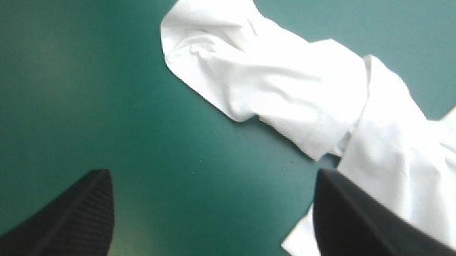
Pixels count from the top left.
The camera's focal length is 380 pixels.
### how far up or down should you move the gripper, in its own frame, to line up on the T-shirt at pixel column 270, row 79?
Down 1.9 inches

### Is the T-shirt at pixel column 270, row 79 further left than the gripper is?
No

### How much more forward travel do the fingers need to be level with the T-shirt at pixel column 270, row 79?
10.1 inches

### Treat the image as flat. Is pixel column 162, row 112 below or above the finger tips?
Above

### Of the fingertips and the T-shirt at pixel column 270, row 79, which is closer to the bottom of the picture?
The fingertips

